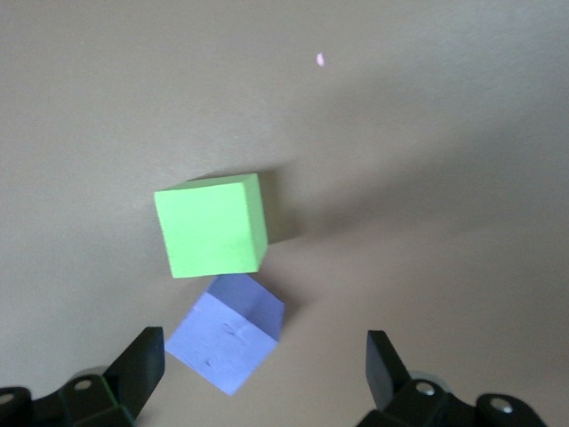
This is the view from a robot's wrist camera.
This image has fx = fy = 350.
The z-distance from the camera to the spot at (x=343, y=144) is 26.0 cm.
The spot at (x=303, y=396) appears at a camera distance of 31.5 cm.
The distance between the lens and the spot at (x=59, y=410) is 9.7 cm.
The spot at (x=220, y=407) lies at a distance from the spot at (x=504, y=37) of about 38.3 cm.
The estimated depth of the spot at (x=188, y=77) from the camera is 25.8 cm.
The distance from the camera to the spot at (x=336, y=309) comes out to 29.2 cm.
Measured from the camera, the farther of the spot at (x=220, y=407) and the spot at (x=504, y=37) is the spot at (x=220, y=407).
